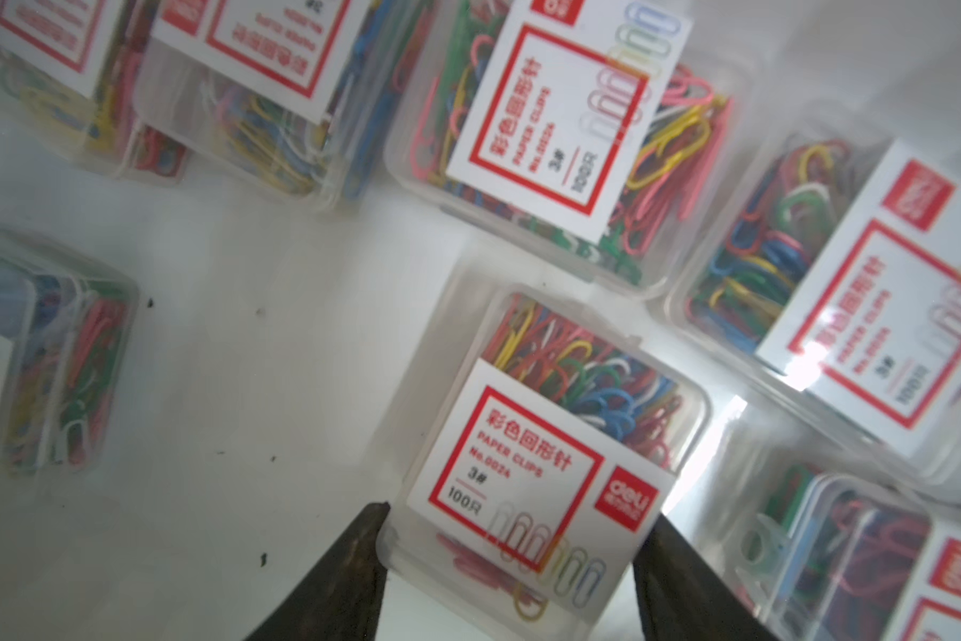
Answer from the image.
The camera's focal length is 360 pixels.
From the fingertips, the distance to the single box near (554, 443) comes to 0.032 m.
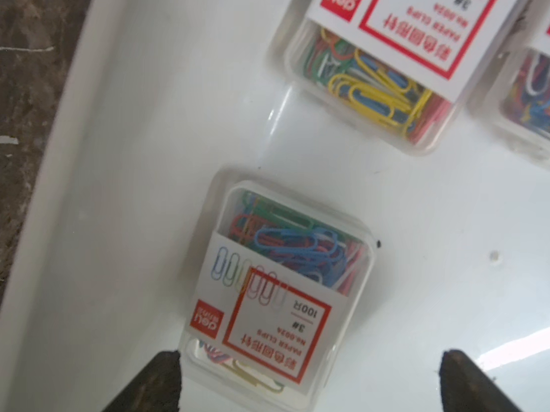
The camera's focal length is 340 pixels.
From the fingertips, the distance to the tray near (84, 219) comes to 0.117 m.
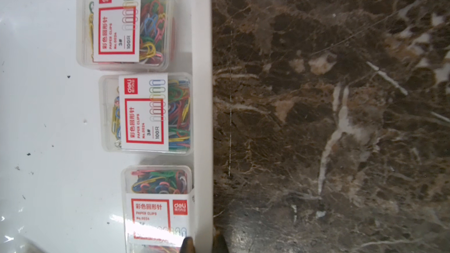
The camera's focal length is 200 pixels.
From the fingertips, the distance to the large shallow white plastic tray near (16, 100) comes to 0.186 m.
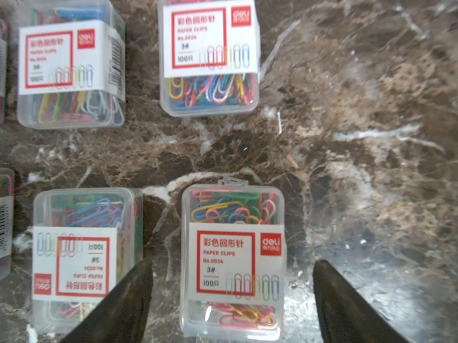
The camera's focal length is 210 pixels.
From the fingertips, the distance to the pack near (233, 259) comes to 0.009 m.
